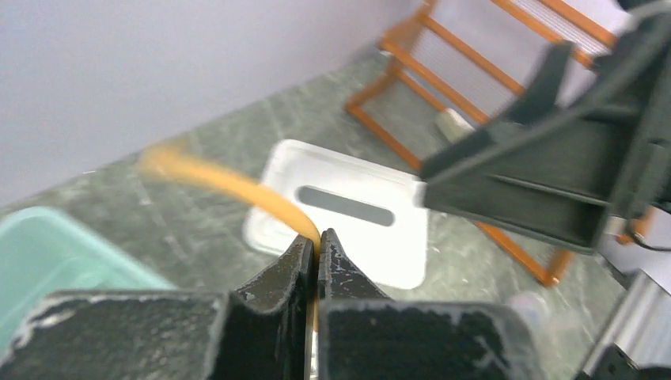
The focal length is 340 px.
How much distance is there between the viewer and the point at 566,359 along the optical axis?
53.8cm

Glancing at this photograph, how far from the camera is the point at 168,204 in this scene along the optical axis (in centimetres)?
52.3

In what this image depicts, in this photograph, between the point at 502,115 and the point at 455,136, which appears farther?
the point at 455,136

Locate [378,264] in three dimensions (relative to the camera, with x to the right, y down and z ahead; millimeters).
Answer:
(69, 113, 535)

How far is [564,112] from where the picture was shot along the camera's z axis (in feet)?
0.476

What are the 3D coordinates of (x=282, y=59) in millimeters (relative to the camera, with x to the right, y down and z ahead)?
(-93, -238, 614)

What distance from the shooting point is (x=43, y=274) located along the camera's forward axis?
39.4 cm

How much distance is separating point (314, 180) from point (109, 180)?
31.9cm

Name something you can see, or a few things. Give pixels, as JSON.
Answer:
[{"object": "tubing", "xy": [238, 184]}]

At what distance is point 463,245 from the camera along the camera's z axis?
1.971 feet

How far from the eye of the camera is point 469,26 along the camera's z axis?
64.7 centimetres

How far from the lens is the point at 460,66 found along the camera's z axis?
2.118ft

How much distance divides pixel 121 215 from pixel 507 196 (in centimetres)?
52.2

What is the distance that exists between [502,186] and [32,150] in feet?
1.798

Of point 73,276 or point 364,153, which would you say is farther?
point 364,153

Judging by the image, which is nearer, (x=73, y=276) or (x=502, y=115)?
(x=502, y=115)

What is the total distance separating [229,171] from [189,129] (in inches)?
4.34

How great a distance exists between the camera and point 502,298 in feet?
1.858
